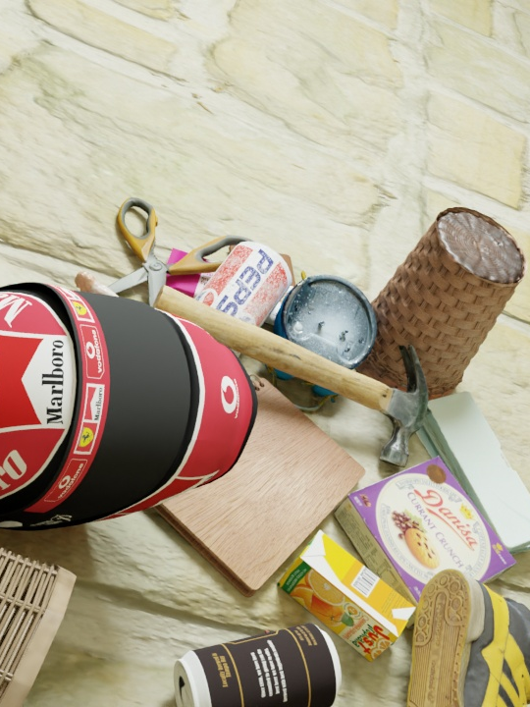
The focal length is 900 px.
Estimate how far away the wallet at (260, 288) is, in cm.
112.4
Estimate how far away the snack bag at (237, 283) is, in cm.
108.1
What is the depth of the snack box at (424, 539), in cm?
95.0
